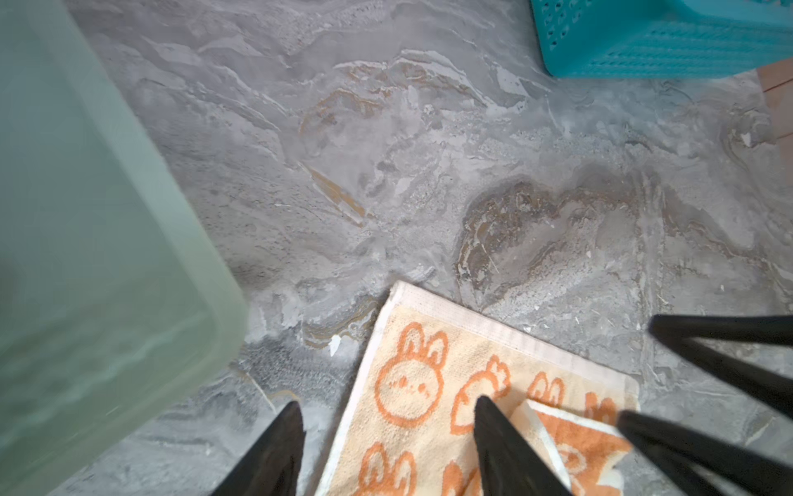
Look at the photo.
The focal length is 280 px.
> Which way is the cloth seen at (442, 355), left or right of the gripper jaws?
right
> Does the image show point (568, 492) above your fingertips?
no
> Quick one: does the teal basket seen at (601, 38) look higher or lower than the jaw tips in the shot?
higher
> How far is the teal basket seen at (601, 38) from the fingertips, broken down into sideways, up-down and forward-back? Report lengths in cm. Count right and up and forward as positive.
+16.1, +13.0, +18.7
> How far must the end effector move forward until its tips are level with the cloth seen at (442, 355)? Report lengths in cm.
9.1
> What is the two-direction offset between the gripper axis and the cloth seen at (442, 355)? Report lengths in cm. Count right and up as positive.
+4.2, -6.6
